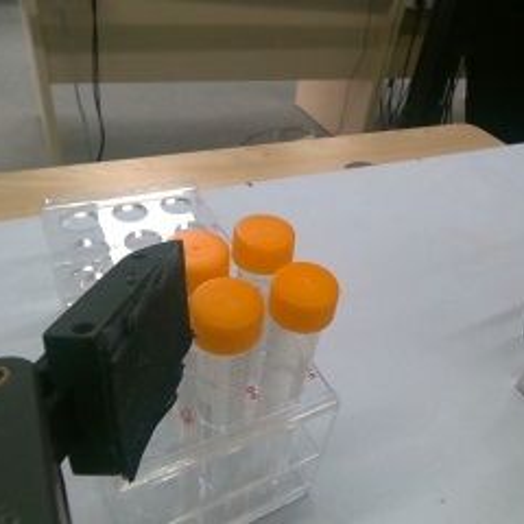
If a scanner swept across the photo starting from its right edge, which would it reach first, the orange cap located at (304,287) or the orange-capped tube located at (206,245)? The orange cap.
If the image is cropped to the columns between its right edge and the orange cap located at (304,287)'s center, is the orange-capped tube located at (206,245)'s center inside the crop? No.
